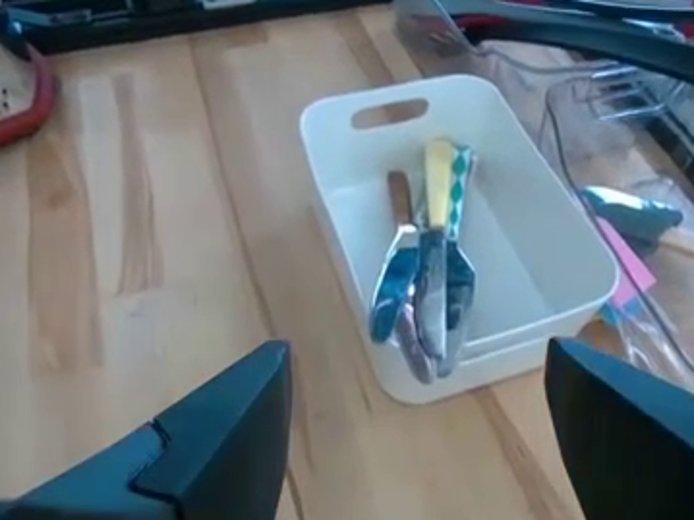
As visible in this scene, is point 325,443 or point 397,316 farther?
point 325,443

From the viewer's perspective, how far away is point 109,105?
53.2 centimetres

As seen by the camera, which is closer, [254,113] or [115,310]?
[115,310]

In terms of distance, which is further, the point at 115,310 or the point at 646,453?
the point at 115,310

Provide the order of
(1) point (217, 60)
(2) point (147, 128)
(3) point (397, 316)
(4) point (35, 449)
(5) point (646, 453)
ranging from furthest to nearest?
1. (1) point (217, 60)
2. (2) point (147, 128)
3. (4) point (35, 449)
4. (3) point (397, 316)
5. (5) point (646, 453)

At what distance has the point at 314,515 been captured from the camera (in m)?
0.334

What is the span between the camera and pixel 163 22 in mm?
580

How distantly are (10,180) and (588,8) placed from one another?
17.57 inches

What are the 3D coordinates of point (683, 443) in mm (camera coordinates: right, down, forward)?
(38, 21, 69)

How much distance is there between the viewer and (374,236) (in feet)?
1.467

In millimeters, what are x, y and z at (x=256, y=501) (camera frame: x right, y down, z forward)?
(-12, 32, 84)

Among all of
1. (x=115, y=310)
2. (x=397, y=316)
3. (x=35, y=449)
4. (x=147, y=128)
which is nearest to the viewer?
(x=397, y=316)

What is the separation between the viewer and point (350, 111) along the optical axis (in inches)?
16.31

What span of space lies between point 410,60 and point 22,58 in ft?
1.052

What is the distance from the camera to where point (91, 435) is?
1.183 feet

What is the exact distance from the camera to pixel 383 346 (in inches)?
12.54

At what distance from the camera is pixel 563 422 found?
10.0 cm

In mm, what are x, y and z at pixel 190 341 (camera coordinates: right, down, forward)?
(-97, 51, 398)

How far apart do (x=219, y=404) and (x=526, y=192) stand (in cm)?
36.0

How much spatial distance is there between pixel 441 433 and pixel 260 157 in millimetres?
256

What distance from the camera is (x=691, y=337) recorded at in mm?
400

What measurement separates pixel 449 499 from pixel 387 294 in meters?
0.117

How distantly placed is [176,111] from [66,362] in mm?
235
